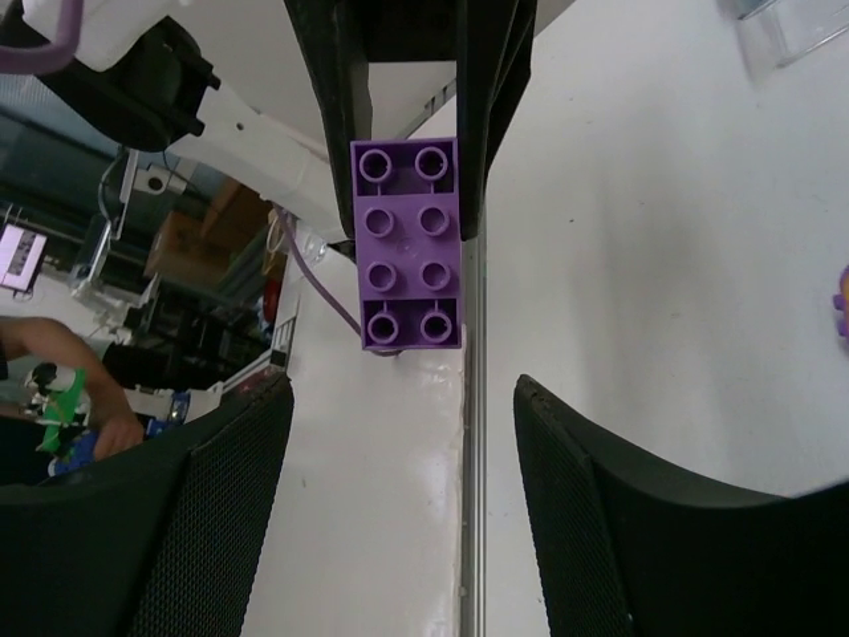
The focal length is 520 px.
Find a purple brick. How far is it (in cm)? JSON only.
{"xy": [407, 242], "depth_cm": 15.9}
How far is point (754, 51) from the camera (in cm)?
41.3
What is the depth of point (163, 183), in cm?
90.8
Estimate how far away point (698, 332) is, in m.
0.376
